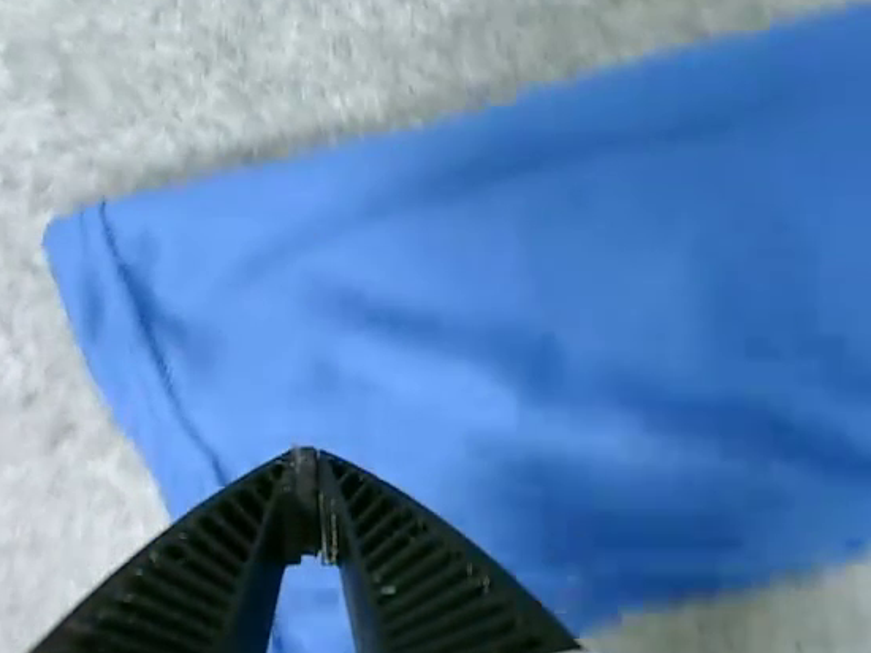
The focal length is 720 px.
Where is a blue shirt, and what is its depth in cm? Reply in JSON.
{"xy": [570, 344], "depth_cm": 19.7}
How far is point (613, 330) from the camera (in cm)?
19.6
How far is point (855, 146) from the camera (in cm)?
18.3
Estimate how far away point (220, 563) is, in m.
0.100
